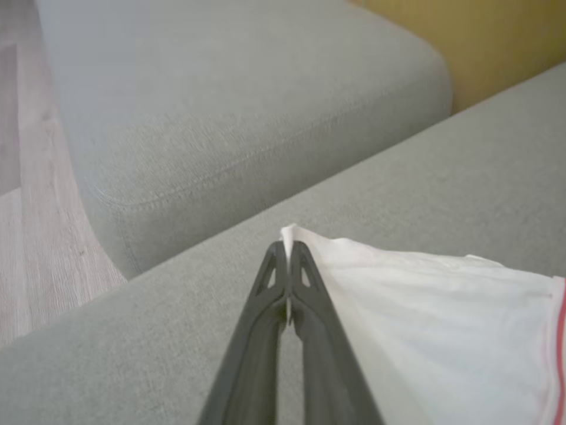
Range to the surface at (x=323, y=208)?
Approximately 24.7 centimeters
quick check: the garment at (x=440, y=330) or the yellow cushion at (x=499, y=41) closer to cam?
The garment
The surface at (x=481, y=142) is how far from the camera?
Approximately 27.3 centimeters
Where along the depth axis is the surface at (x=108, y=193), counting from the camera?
Approximately 32.4 centimeters
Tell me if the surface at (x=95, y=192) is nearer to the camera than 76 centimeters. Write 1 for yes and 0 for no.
1
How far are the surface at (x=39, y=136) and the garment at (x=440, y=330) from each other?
Approximately 128.1 centimeters
